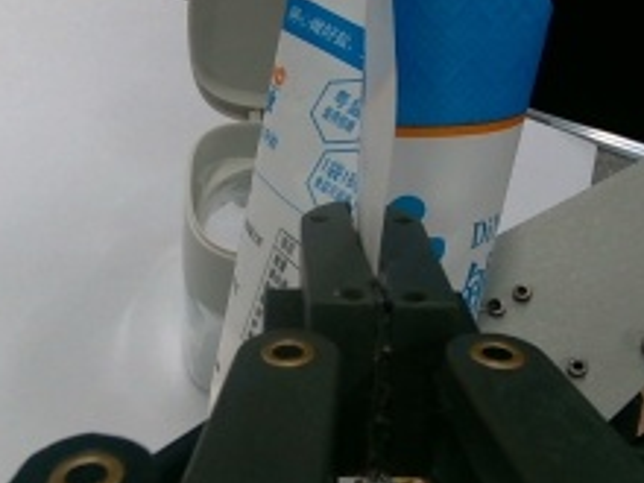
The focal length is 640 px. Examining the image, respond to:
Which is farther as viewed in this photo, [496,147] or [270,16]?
[270,16]

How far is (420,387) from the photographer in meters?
0.088

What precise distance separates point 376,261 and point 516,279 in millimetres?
67

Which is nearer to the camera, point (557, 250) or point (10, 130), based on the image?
point (557, 250)

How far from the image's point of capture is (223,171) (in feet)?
0.870

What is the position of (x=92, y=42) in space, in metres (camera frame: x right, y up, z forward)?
(-0.166, 0.143, 0.462)

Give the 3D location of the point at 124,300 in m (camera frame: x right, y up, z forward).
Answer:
(-0.100, -0.030, 0.319)

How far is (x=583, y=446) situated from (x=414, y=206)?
79mm

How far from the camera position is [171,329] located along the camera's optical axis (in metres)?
0.312

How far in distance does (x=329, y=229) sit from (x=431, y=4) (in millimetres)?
45

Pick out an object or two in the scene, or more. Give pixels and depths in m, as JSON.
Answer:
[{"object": "pouch", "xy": [452, 54], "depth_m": 0.121}]

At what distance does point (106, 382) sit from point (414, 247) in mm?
224

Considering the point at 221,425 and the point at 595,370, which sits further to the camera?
the point at 595,370

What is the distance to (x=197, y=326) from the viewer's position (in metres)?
0.258

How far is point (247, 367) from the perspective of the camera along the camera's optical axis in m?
0.074

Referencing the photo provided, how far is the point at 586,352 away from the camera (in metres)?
0.143

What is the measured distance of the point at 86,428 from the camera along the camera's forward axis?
27.8 cm

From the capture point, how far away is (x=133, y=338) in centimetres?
30.5
